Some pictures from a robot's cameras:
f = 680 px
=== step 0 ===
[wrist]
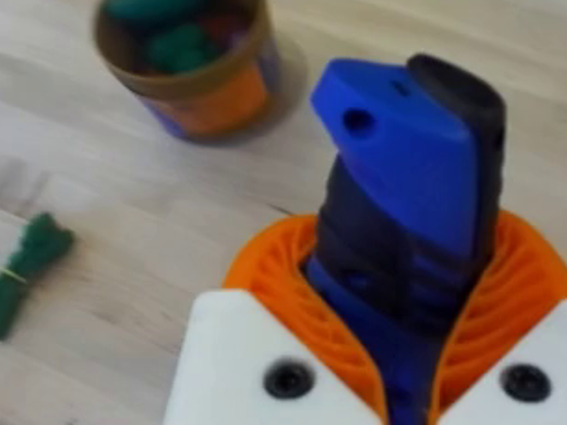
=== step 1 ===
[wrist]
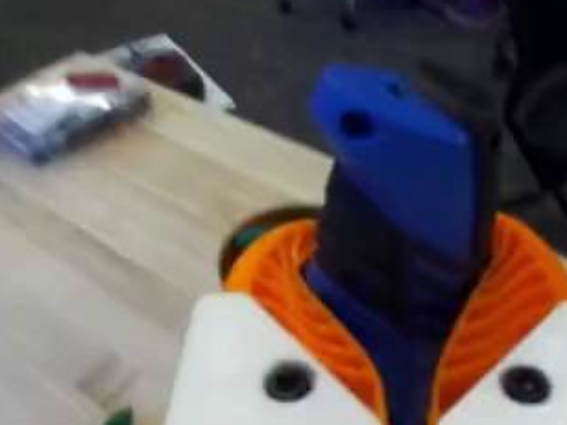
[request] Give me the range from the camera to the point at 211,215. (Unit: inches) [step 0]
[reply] 23.8 inches
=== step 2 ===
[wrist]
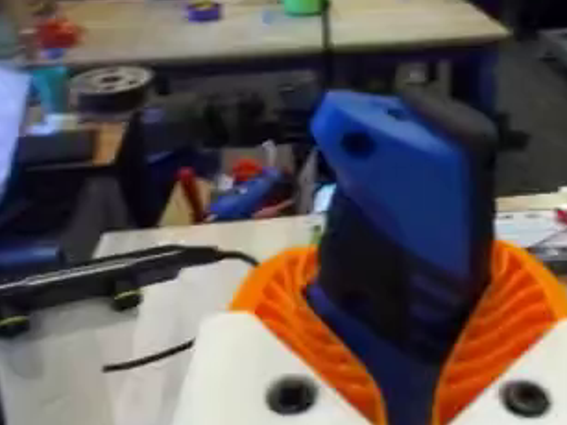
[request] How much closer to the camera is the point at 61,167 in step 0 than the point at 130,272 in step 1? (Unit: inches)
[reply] 6.2 inches
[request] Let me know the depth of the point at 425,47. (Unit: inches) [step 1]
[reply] 117.3 inches
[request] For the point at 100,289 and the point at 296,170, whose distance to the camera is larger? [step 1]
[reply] the point at 296,170
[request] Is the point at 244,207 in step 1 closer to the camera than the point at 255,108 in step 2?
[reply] yes
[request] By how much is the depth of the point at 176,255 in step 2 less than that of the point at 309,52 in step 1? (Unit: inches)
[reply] 101.1 inches
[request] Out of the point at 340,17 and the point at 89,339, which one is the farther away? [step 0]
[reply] the point at 340,17
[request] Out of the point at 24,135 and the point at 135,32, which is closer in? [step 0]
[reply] the point at 135,32
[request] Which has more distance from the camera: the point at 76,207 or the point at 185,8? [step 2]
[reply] the point at 185,8
